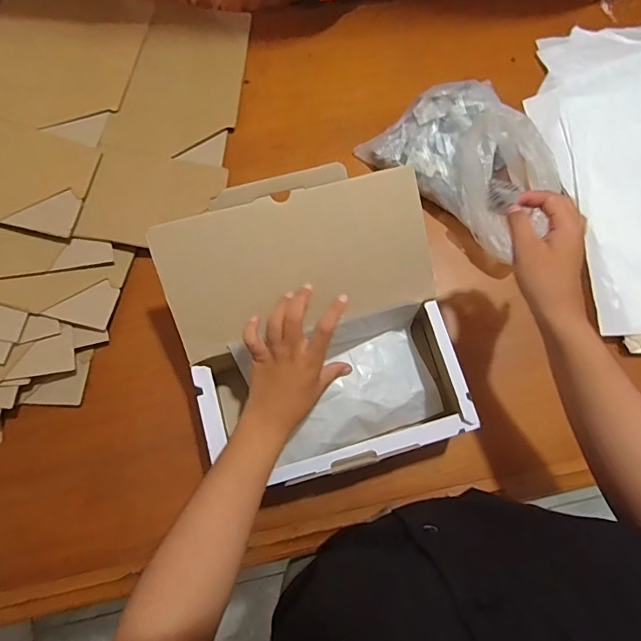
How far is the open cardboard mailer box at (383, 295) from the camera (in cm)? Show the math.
Endpoints: (269, 178), (345, 473)
Real size ≈ 33.2 cm
Size in the image = sqrt((345 - 269)^2 + (473 - 178)^2) = 305 px
Focal length ≈ 450 px
Depth = focal length * real size / size in the image = 450 * 33.2 / 305 = 49.0 cm
